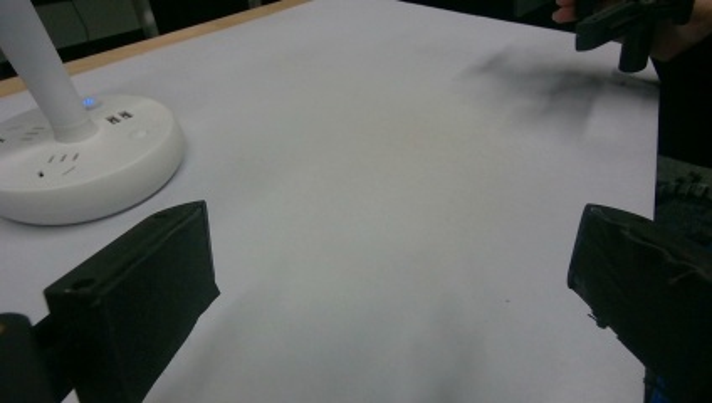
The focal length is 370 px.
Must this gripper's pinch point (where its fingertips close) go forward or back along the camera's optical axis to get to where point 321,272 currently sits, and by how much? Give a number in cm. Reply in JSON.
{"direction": "forward", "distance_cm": 8.1}

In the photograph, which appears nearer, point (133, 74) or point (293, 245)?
point (293, 245)

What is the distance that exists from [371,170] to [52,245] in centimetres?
19.7

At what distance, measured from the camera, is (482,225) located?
226mm

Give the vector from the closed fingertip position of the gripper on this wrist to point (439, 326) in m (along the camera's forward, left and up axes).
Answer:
(0.061, -0.030, -0.052)

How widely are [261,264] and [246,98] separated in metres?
0.20

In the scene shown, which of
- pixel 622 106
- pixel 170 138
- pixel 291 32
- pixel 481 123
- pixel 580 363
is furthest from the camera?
pixel 291 32

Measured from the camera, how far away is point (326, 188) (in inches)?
9.72

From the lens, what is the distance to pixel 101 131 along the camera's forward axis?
235mm

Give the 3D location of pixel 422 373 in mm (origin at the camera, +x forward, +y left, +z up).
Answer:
(157, -29, -74)

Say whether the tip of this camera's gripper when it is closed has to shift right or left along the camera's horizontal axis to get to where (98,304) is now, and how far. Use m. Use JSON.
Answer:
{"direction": "left", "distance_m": 0.050}

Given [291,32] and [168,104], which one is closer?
[168,104]

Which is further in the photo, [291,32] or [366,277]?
[291,32]

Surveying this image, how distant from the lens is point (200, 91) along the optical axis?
347 millimetres

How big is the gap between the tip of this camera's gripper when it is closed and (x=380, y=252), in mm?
96

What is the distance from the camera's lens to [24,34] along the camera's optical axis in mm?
186

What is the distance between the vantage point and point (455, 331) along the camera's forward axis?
0.566ft

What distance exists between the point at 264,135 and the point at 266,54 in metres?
0.18

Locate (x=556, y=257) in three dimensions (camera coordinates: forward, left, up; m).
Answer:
(0.209, -0.116, -0.032)

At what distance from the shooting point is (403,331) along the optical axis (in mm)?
172

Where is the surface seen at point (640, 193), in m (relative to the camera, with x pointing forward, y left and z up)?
(0.255, -0.200, 0.006)

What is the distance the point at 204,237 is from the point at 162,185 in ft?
0.58

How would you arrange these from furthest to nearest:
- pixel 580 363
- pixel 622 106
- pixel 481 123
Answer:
pixel 622 106, pixel 481 123, pixel 580 363

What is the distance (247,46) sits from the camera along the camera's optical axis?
0.44 m

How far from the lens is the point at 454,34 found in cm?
49.6

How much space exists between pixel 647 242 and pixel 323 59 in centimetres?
39.9

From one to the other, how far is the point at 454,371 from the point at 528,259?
8.4 centimetres
